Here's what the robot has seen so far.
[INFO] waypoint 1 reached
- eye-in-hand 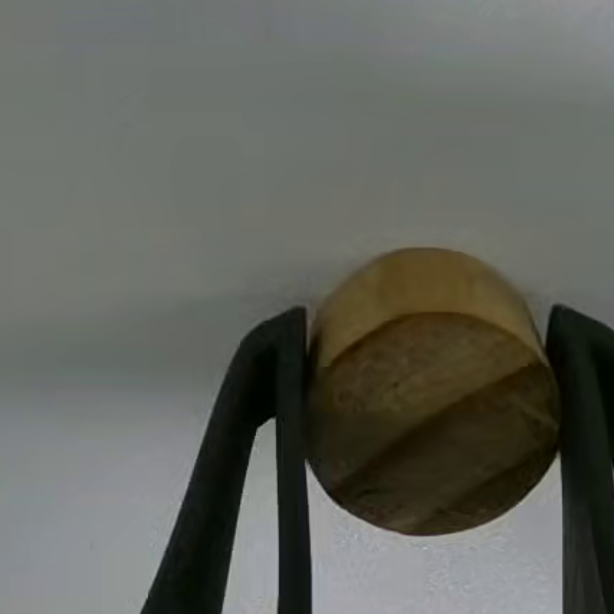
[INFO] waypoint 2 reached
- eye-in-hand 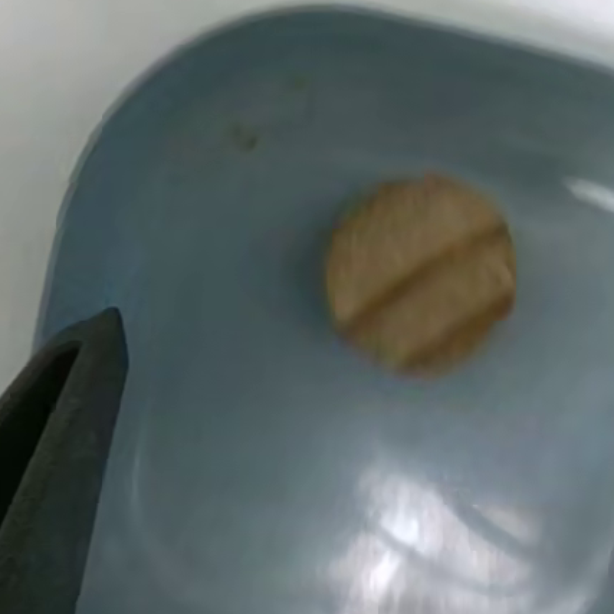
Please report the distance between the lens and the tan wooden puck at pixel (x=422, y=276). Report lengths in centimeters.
approx. 16.0 cm

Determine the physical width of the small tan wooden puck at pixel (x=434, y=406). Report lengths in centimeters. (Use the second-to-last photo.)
approx. 2.9 cm

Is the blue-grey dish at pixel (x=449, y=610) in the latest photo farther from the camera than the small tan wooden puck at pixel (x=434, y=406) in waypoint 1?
yes

